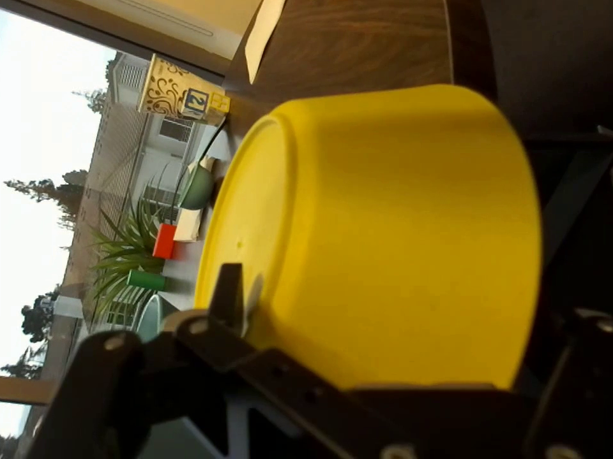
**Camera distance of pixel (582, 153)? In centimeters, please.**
approx. 62.5cm

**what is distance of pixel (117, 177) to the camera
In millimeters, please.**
approx. 1630mm

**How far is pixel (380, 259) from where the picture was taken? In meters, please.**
approx. 0.127m

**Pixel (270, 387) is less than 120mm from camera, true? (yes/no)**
yes

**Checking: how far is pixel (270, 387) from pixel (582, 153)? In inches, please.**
approx. 26.0in

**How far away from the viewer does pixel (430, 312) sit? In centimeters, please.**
approx. 12.7cm

